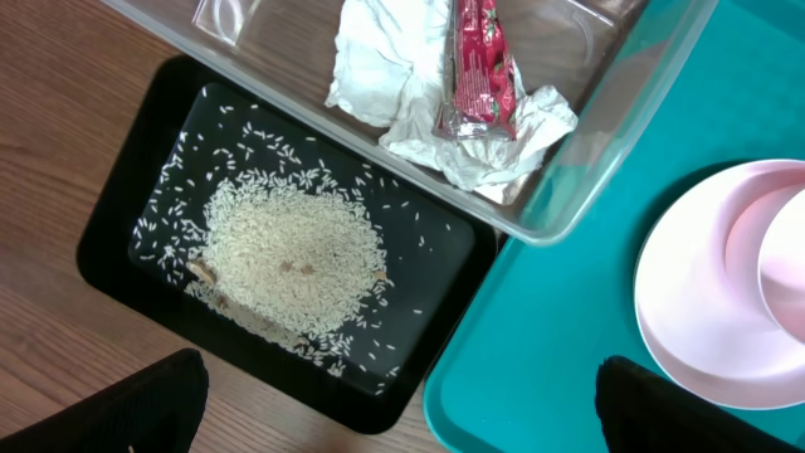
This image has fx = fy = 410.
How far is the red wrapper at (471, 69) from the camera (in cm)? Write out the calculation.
Real span ≈ 4.3 cm
Opposite edges: (445, 69), (512, 69)
Apparent span = 512 − 445 = 67 px
Distance = focal length × real span ÷ apparent span = 410 × 4.3 ÷ 67 = 26.3 cm
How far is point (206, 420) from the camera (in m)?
0.354
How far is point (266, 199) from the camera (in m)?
0.323
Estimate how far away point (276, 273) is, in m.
0.330
